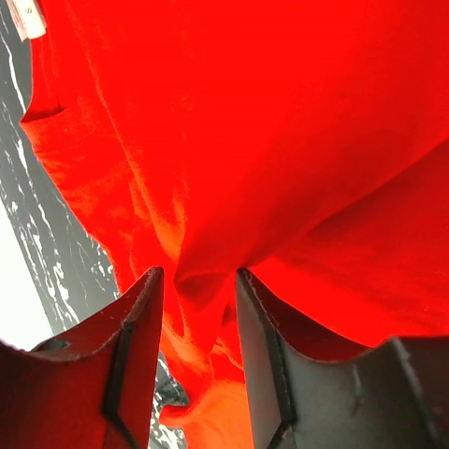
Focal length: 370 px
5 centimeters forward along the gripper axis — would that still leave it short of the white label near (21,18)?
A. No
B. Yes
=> B
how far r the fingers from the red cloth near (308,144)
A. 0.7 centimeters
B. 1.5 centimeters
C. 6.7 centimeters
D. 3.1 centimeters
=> C
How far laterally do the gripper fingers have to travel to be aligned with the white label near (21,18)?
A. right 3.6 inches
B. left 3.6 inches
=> B
